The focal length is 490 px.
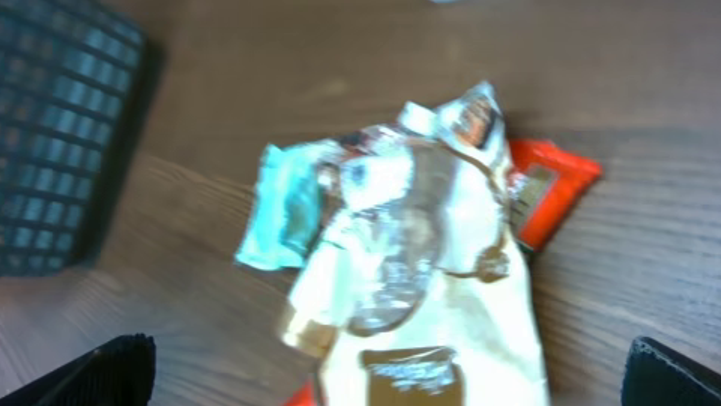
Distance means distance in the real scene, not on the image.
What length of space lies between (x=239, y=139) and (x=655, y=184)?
1.344 ft

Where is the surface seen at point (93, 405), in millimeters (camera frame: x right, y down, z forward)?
(-42, 32, 81)

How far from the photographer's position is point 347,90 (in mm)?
467

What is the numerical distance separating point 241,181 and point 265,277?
0.375ft

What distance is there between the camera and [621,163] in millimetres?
308

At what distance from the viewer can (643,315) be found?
283mm

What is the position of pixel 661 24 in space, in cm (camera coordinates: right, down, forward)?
(20.3, -12.0, 31.2)

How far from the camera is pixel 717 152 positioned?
278mm

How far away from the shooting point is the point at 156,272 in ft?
1.894

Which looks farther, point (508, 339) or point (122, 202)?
point (122, 202)

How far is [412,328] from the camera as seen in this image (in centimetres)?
29.5

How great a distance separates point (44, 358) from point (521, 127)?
0.689 meters

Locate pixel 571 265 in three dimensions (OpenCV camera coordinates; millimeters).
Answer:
(138, 41, 313)

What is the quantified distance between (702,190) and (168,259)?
51.7cm

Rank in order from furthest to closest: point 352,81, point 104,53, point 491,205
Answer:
point 104,53
point 352,81
point 491,205

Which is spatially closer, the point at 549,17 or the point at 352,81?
the point at 549,17

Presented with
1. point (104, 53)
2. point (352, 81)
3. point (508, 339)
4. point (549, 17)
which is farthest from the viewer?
point (104, 53)

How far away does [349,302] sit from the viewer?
337mm

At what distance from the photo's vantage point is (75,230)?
62.8cm

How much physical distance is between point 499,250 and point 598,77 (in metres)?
0.147

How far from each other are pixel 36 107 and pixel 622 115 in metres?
0.594

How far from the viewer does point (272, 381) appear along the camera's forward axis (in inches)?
17.23

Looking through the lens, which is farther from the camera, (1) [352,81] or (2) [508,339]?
(1) [352,81]
